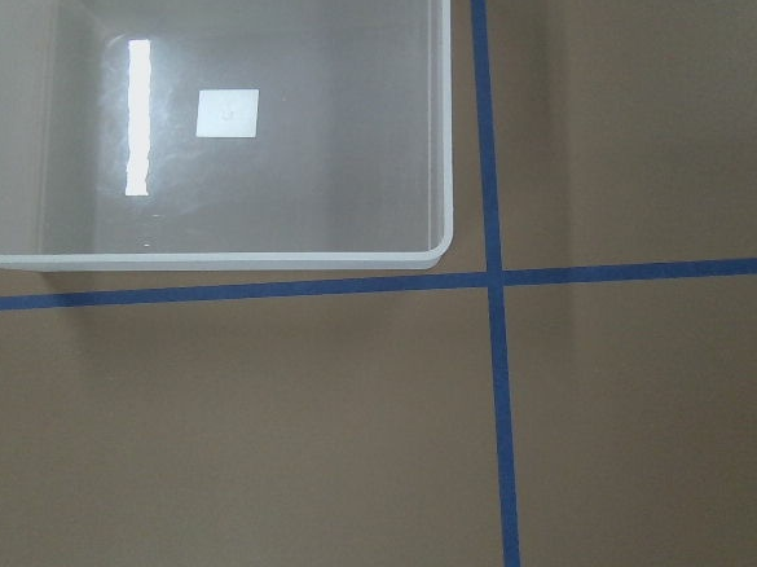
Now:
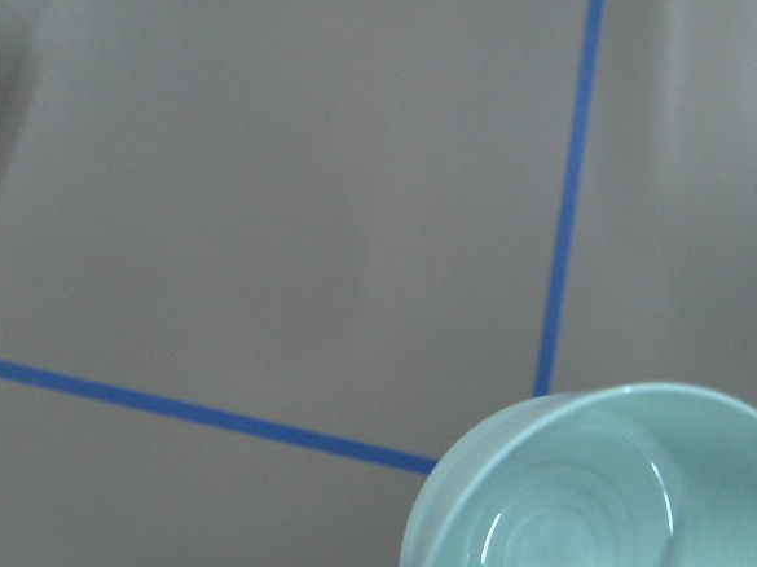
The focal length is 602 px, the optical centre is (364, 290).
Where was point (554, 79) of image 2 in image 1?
out of view
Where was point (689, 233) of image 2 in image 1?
out of view
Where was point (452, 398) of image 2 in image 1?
out of view
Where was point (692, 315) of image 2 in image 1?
out of view
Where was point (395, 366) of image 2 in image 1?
out of view
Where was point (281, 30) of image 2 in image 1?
out of view
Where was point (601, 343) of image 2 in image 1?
out of view
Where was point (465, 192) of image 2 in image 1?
out of view
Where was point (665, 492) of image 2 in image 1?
out of view
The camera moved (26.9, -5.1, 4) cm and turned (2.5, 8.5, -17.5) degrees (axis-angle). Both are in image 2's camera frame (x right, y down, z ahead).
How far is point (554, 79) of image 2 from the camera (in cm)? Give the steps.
In image 1: out of view, so can't triangulate
Estimated depth ≈ 40.8 cm
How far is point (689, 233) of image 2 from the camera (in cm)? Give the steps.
In image 1: out of view, so can't triangulate
Estimated depth ≈ 39.4 cm
